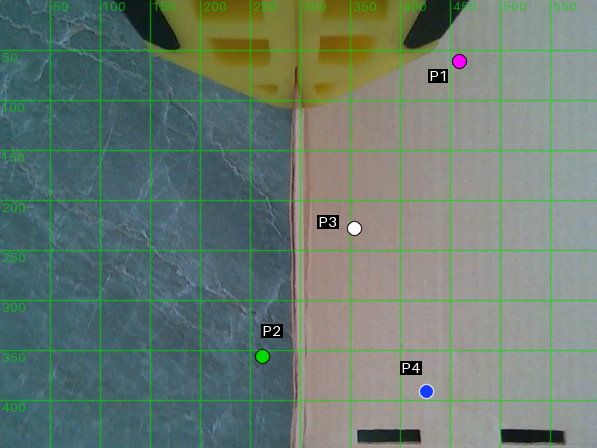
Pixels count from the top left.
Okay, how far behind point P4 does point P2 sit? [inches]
approx. 1.2 inches
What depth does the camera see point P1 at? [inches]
approx. 4.6 inches
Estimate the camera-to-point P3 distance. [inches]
approx. 4.8 inches
